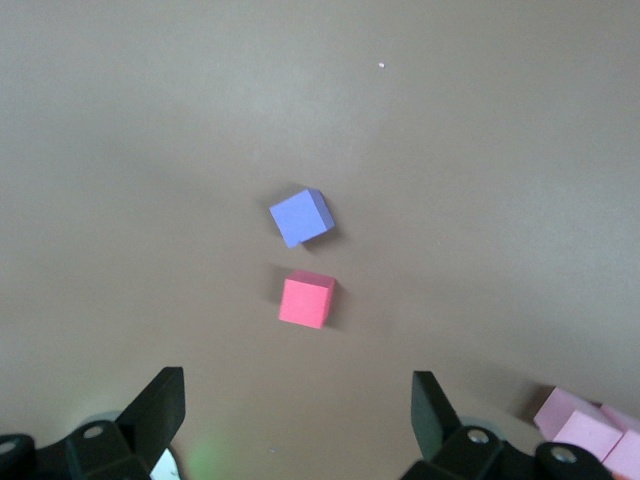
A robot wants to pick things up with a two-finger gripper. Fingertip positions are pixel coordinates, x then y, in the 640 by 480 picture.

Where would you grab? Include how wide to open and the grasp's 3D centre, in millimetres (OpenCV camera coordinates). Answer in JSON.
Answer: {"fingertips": [[290, 188], [310, 248]], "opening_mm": 86, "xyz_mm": [-31, -36, 539]}

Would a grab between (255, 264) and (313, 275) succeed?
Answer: No

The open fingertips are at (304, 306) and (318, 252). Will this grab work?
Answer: No

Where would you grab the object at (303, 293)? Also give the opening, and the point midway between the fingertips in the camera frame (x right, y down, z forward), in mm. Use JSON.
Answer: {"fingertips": [[281, 291], [335, 303]], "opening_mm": 80, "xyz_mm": [-21, 75, 552]}

